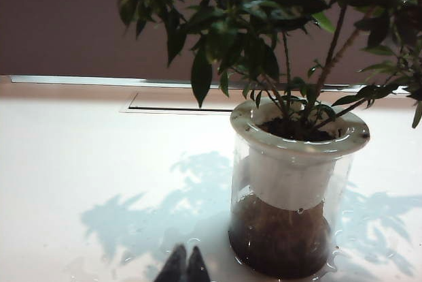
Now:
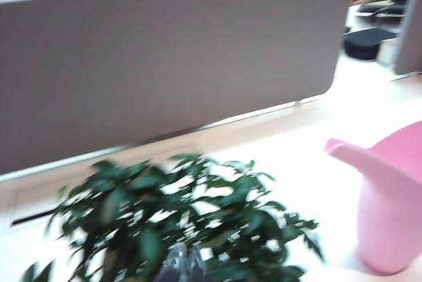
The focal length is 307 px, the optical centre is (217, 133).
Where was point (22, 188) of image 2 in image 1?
[140, 92]
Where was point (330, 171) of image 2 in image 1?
out of view
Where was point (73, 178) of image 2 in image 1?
[184, 95]
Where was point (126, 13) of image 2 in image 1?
out of view
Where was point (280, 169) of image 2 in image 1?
[407, 131]
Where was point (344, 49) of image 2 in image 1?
out of view
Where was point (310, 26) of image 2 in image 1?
out of view
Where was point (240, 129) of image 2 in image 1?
hidden
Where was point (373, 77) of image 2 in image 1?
out of view
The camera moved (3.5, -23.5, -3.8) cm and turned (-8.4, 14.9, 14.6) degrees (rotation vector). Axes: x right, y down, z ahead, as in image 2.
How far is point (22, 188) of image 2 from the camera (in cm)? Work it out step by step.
Match in image 1: (140, 92)
Lens distortion: small
With the camera's turn undone = (140, 92) rotated by (8.4, -14.9, -14.6) degrees = (28, 73)
Disparity in y = 73 - 188 = -115 px
Pixels from centre = 73 - 133 = -60 px
Depth = (focal length * move down - pixels from centre * move ahead) / disparity = (307 * (-23.5) - (-60) * (-3.8)) / (-115) = (-7214.5 - 228) / (-115) = -7442.5 / (-115) = 64.7 cm
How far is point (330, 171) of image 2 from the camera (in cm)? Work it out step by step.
Match in image 1: out of view, so can't triangulate
Depth by eye ≈ 64.6 cm
